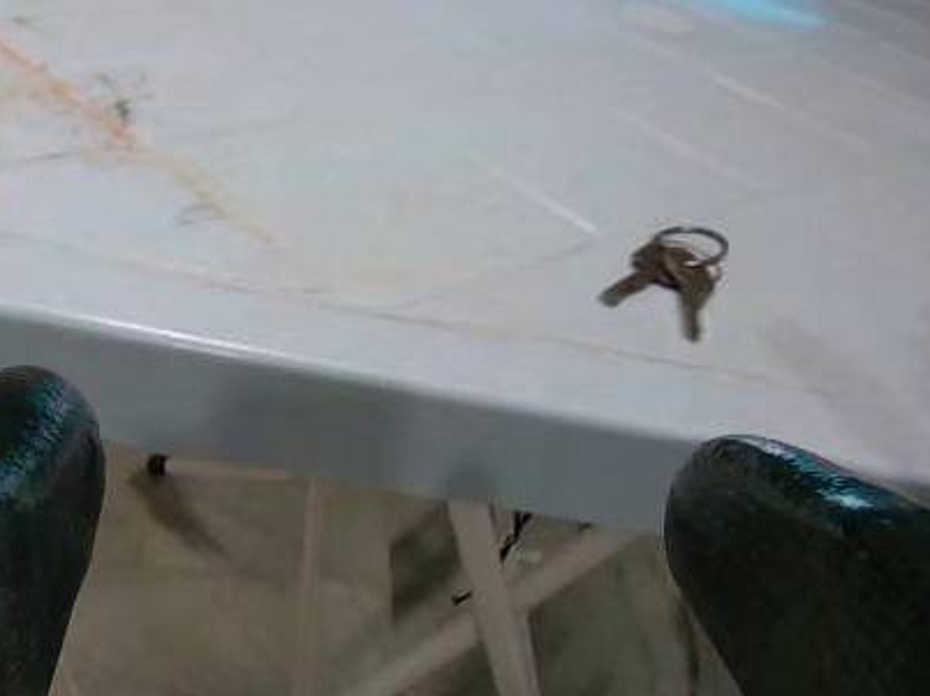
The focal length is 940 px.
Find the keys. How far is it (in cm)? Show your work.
Position in the image: (667, 269)
Edges: (633, 257), (714, 290)
Apparent size = sqrt((714 - 633)^2 + (290 - 257)^2) = 87 px
Actual size ≈ 3.1 cm
Depth = focal length * actual size / apparent size = 940 * 3.1 / 87 = 33.5 cm
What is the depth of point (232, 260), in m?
0.292
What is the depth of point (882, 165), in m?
0.460
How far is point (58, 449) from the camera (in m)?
0.089
